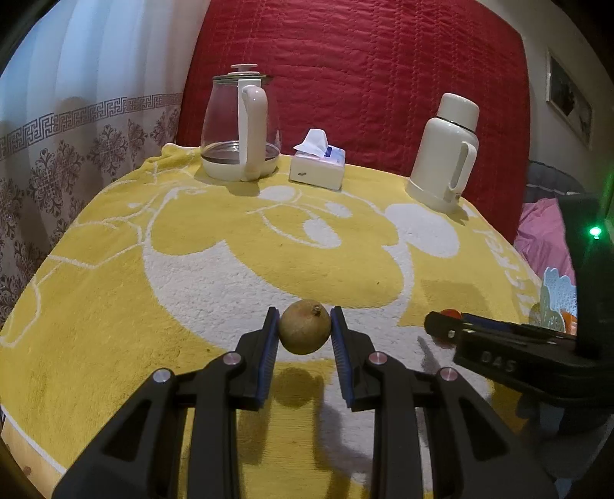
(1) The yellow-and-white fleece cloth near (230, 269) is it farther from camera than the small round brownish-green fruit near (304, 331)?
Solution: Yes.
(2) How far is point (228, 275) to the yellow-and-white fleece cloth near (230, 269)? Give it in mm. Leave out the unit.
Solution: 8
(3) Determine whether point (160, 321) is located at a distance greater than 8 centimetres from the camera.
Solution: Yes.
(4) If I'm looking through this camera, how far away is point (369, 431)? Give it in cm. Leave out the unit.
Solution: 11.5
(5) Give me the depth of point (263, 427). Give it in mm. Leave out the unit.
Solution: 112
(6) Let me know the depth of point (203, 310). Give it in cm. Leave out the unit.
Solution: 17.6
